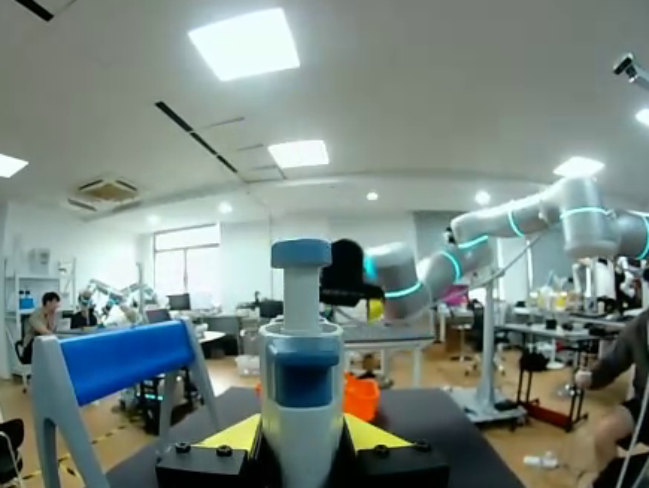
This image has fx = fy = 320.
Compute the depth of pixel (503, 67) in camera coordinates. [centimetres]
187.0 centimetres.
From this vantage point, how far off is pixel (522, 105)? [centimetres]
229.9 centimetres.
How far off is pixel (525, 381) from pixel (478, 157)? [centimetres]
274.3 centimetres.
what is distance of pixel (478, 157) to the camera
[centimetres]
356.4 centimetres.
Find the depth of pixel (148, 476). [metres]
0.371 metres.
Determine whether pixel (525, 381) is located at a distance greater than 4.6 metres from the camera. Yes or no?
No.
